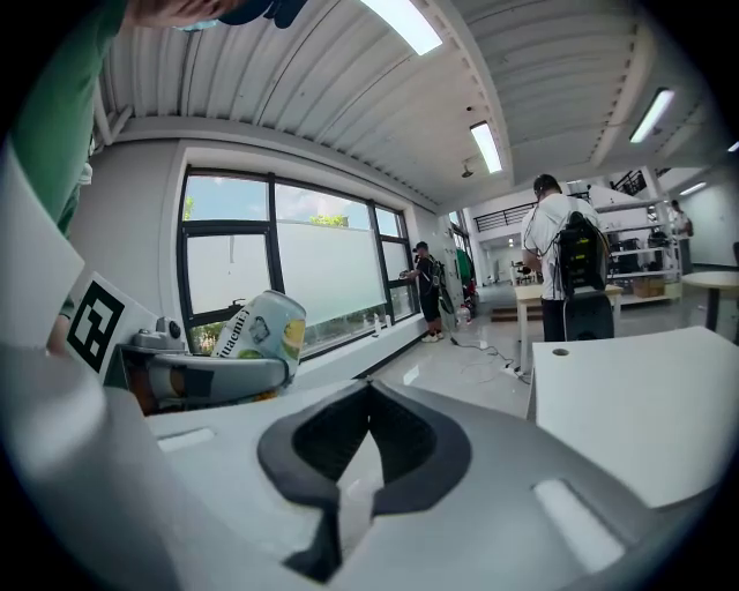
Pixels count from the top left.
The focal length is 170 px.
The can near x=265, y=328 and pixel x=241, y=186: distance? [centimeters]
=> 215.5 centimeters
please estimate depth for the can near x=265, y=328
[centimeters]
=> 14.1 centimeters
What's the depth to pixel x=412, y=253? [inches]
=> 135.0 inches
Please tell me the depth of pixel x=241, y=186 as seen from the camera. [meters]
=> 1.417 meters
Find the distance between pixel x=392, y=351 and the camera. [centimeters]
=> 240.0 centimeters
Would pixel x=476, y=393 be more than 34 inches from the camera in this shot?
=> yes
